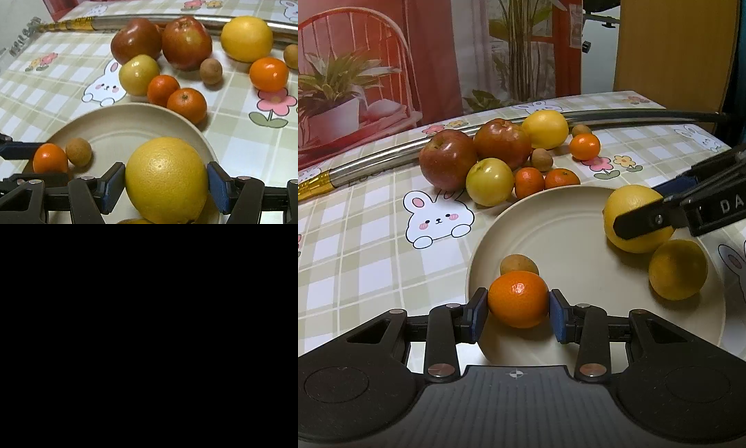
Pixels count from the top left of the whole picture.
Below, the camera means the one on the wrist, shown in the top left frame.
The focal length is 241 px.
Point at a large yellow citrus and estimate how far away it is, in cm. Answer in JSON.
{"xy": [167, 182], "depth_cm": 11.6}
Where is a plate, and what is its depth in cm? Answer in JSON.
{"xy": [126, 125], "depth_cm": 23.4}
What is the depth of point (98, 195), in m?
0.09
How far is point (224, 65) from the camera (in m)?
0.28
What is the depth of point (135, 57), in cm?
26.1
